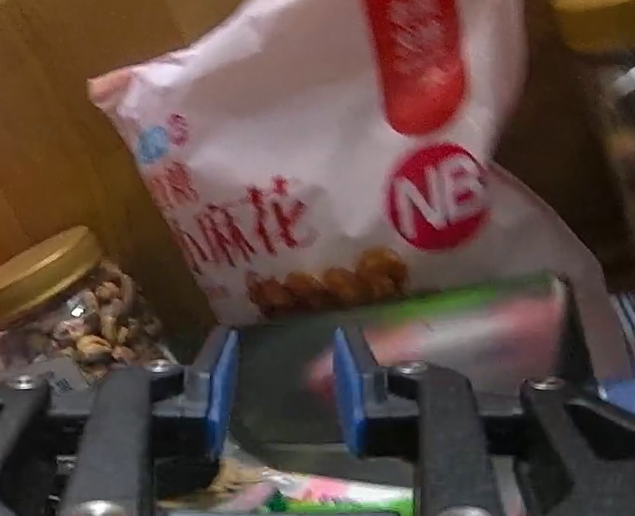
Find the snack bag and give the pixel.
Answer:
(347, 127)

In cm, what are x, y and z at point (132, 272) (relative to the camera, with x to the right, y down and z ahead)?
(-12.3, 1.1, 39.6)

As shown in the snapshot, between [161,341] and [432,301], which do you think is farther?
[161,341]

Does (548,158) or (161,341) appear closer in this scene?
(548,158)

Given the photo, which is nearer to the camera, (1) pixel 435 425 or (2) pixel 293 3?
(1) pixel 435 425

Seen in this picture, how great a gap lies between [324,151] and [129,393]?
0.189 meters

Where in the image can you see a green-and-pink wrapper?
(347, 497)

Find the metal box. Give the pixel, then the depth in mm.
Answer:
(430,335), 220 mm

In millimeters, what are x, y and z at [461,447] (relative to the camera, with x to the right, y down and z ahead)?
(18, 24, 74)

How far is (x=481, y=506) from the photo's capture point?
2.41 inches

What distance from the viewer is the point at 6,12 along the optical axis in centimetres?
33.1

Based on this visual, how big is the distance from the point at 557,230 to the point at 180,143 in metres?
0.180

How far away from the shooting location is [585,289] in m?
0.253

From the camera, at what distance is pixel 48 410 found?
0.086 m

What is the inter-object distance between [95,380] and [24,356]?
47mm

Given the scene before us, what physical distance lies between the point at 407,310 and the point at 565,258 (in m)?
0.073

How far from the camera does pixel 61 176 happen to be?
14.92 inches

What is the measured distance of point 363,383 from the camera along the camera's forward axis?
4.03 inches

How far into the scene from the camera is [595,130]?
235mm

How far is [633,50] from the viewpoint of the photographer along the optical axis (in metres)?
0.200
